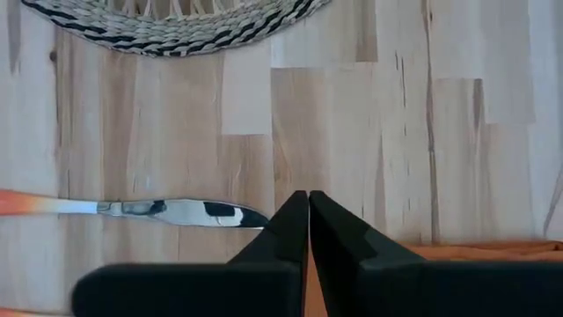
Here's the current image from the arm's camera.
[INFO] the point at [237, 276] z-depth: 3 centimeters.
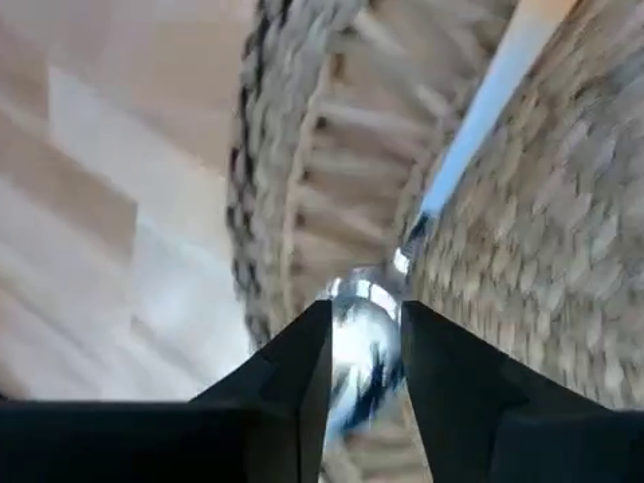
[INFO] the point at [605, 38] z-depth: 9 centimeters.
